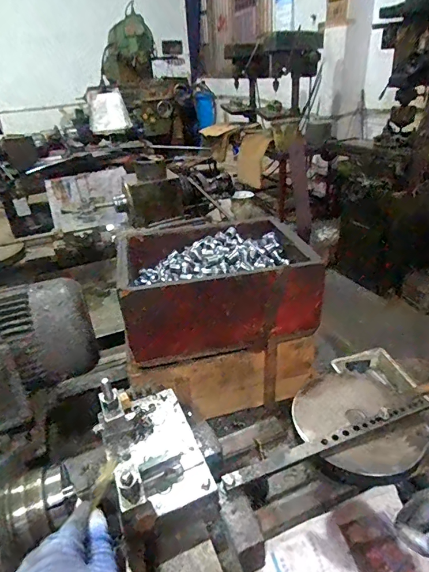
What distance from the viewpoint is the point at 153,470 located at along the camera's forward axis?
1.483 feet

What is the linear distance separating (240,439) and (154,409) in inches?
5.69

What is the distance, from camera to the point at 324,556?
532 millimetres

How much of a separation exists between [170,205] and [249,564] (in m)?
1.063

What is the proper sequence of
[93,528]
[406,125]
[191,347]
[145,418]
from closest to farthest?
1. [93,528]
2. [145,418]
3. [191,347]
4. [406,125]

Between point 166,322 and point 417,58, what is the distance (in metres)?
1.937

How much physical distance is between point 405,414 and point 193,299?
0.364m

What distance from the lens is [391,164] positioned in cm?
232.1

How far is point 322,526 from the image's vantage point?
0.554m

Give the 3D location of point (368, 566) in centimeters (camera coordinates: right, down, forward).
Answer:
(21.4, 38.8, 53.2)

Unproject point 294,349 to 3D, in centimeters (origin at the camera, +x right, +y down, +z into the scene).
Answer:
(15.8, 12.5, 75.4)

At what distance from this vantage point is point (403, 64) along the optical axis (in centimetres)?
187.3

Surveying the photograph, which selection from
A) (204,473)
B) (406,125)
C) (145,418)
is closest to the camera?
(204,473)

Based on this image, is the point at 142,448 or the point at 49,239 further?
the point at 49,239

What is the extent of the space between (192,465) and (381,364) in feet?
1.808

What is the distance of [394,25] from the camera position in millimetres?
1994

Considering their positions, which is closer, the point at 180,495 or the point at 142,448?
the point at 180,495

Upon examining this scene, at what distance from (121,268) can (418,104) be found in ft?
7.019

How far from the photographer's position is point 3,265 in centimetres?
130.8

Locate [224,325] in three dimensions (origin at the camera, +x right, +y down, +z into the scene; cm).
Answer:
(1.8, 7.0, 67.7)

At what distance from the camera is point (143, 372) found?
0.693m

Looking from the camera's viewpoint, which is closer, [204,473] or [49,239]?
[204,473]

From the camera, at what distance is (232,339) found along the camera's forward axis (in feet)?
2.284
